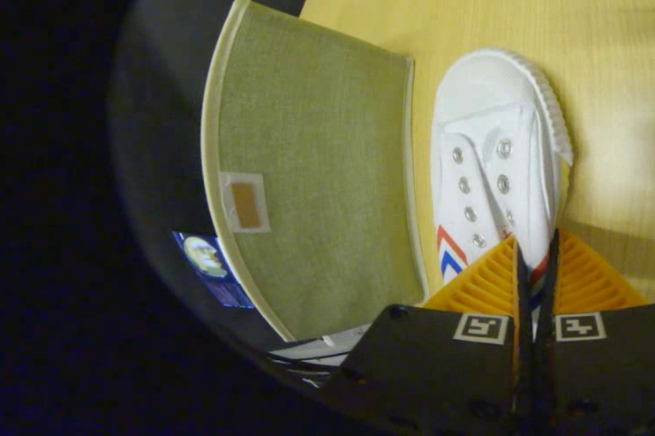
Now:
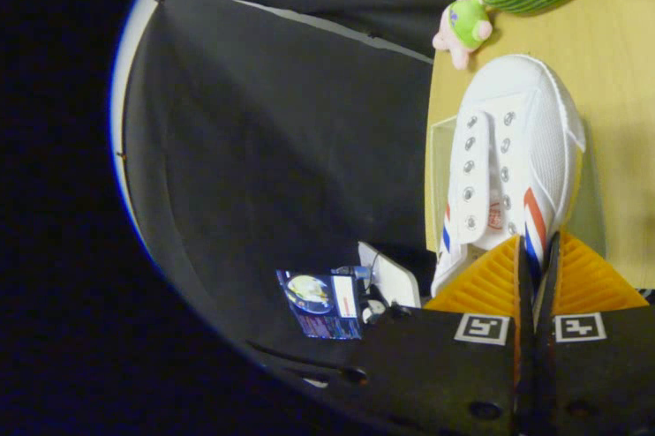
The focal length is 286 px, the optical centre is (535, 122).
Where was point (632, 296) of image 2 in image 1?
on the gripper
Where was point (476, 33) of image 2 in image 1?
out of view
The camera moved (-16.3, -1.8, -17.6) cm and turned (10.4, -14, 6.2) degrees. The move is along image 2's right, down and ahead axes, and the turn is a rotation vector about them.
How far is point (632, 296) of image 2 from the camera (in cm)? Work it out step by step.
Same point in image 1: it moves with the camera, so can't triangulate
Estimated depth ≈ 7.9 cm
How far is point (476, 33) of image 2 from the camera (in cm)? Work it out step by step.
Same point in image 1: out of view, so can't triangulate
Estimated depth ≈ 62.5 cm
